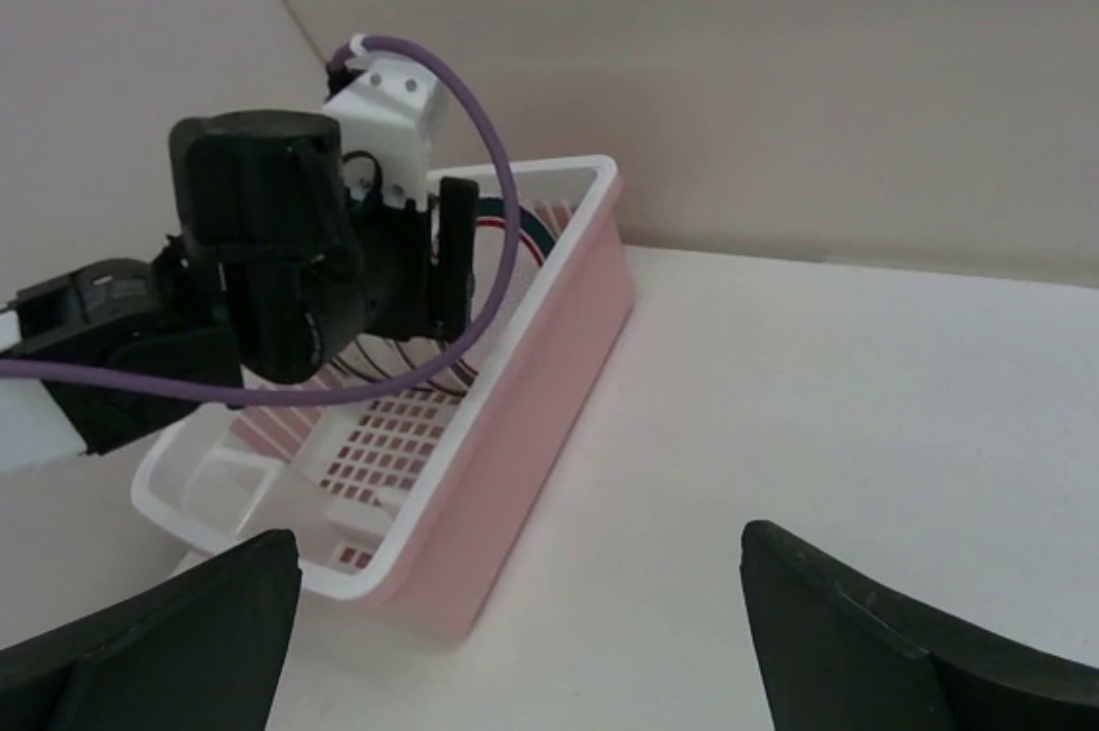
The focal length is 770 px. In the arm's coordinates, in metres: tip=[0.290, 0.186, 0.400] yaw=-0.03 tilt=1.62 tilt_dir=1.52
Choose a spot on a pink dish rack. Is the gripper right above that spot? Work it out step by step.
Pink dish rack: at (407, 513)
Where the gripper would land: below the image
Error right in the image ≈ -0.176 m
Error up in the image ≈ 0.213 m
Image right, in the arm's axes = (cos(yaw), sin(yaw)) = (cos(-0.03), sin(-0.03)) = (1.000, -0.030)
Image up, in the arm's axes = (-sin(yaw), cos(yaw)) = (0.030, 1.000)
Move = error right * image right + error up * image up = -0.176 * (1.000, -0.030) + 0.213 * (0.030, 1.000) = (-0.170, 0.218) m
Goal = tip + move = (0.290, 0.186) + (-0.170, 0.218) = (0.120, 0.404) m
Length of the move = sqrt((-0.170)^2 + 0.218^2) = 0.276 m
Lined up (within 0.02 m)? 0.276 >= 0.02, so no
